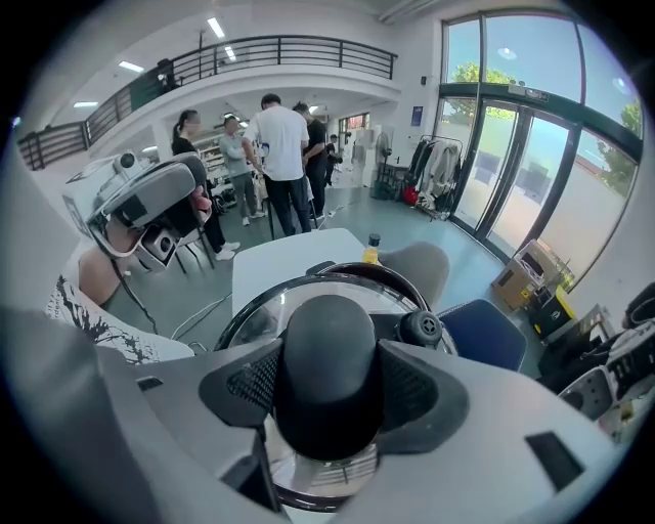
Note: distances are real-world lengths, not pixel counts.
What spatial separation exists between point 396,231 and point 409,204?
6.010 feet

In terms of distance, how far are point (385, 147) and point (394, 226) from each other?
2.971 m

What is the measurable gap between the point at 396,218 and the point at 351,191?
200.7 centimetres

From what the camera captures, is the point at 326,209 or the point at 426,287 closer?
the point at 426,287

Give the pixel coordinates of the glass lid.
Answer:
(256, 317)

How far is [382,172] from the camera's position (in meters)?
4.326

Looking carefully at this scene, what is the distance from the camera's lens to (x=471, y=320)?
1.600ft

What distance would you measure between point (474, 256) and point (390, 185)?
312.2 cm

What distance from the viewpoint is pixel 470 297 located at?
1.666m

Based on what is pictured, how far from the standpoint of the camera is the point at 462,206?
9.551 ft

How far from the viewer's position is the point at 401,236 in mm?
2691

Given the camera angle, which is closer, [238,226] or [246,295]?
[246,295]

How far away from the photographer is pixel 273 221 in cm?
280.0

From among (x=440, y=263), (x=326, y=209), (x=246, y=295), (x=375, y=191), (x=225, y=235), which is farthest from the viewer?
(x=375, y=191)

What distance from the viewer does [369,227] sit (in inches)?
113.88

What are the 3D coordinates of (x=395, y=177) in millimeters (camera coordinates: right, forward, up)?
(1916, 4018, 2617)

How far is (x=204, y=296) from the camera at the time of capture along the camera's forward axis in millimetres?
1547

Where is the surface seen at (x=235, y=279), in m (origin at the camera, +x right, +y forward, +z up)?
(-0.444, 0.659, -0.065)
